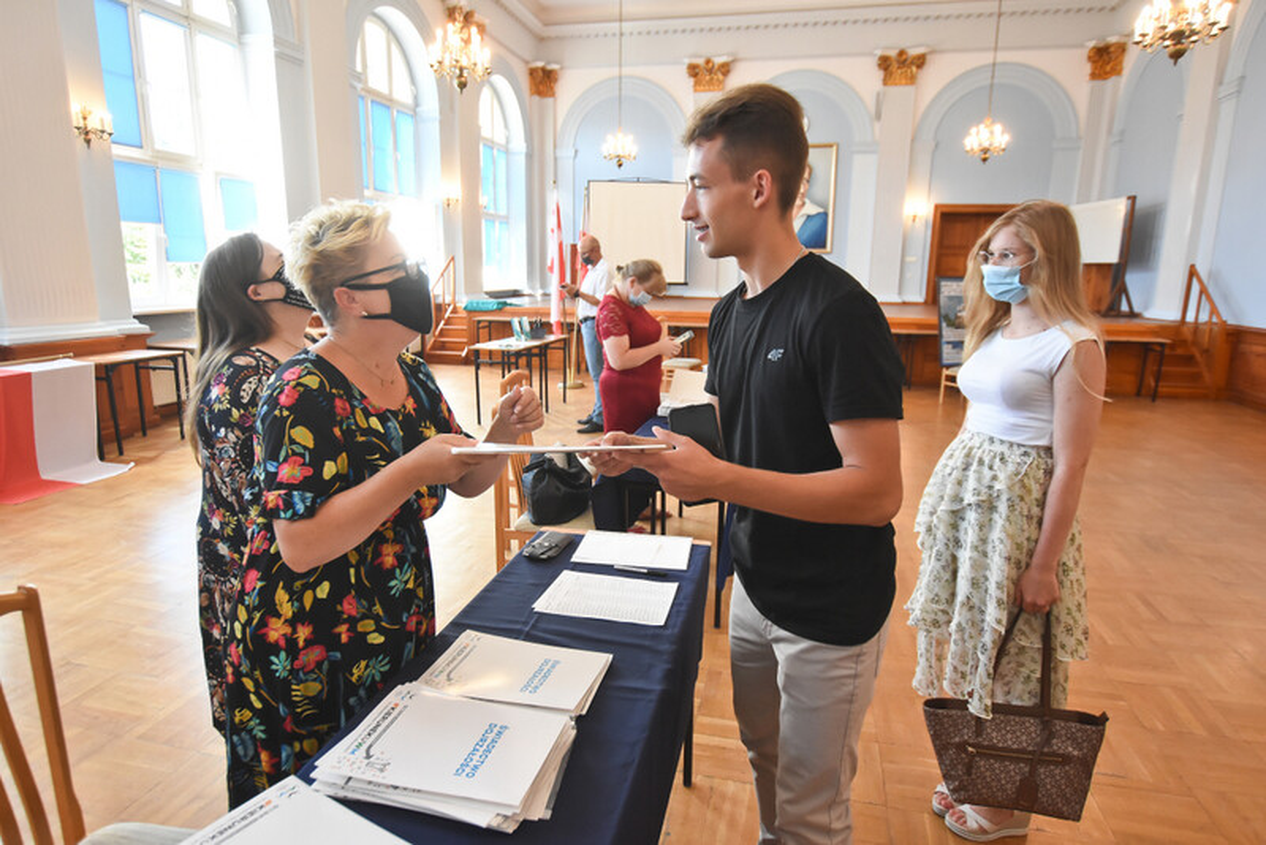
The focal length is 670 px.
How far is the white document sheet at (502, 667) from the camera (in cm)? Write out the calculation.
Edge pixels: (436, 659), (599, 686)
Real span ≈ 28.0 cm
Apparent span = √((599 - 436)² + (686 - 659)²) = 165 px
Distance from the camera = focal length × real span / apparent span = 670 × 28.0 / 165 = 113.7 cm
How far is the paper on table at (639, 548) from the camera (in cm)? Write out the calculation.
Edge pixels: (577, 546), (690, 553)
Real span ≈ 29.1 cm
Apparent span = √((690 - 577)² + (553 - 546)²) = 113 px
Distance from the camera = focal length × real span / apparent span = 670 × 29.1 / 113 = 172.5 cm
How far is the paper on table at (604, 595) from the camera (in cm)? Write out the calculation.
Edge pixels: (543, 592), (671, 607)
Real span ≈ 28.1 cm
Apparent span = √((671 - 543)² + (607 - 592)²) = 129 px
Distance from the camera = focal length × real span / apparent span = 670 × 28.1 / 129 = 145.9 cm
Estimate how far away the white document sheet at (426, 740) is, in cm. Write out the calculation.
Edge pixels: (313, 776), (568, 717)
Real span ≈ 36.7 cm
Apparent span = √((568 - 313)² + (776 - 717)²) = 262 px
Distance from the camera = focal length × real span / apparent span = 670 × 36.7 / 262 = 93.9 cm
